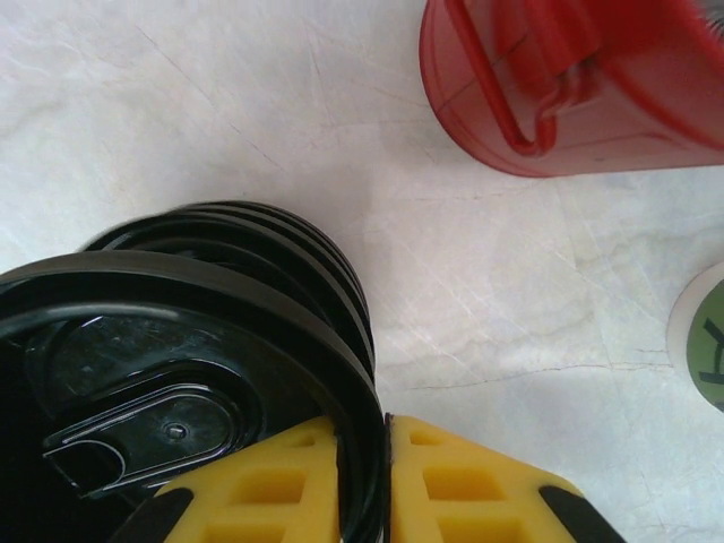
Question: Which one is more in the foreground, the top lid seen at (170, 385) or the surface at (98, 224)?
Answer: the top lid seen at (170, 385)

Question: Report the depth value at the surface at (86, 364).
Answer: 0.090 m

Question: Which is farther away in this picture, the surface at (122, 460) or the surface at (49, 224)?
Answer: the surface at (49, 224)

Question: Along the viewing direction, how far away is the surface at (131, 484)?
Answer: 0.103 m

Question: Is the separation between the surface at (382, 362) and the camera under 0.1 m? Write 1 for yes and 0 for no.
Answer: 0

Question: So how far away from us is the surface at (298, 181) in this picture?
Answer: 0.164 m

